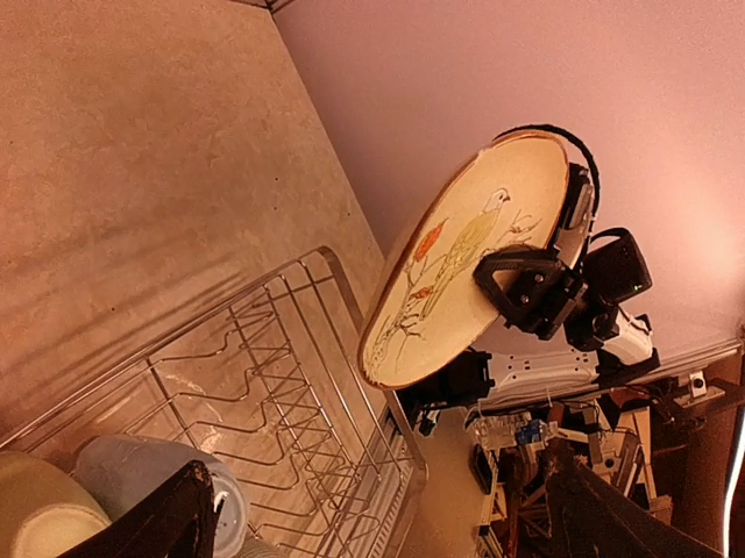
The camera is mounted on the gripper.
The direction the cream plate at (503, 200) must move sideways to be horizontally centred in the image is left.
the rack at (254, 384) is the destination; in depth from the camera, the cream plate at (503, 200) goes farther
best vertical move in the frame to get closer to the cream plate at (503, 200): up
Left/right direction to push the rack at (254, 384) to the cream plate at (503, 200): right.
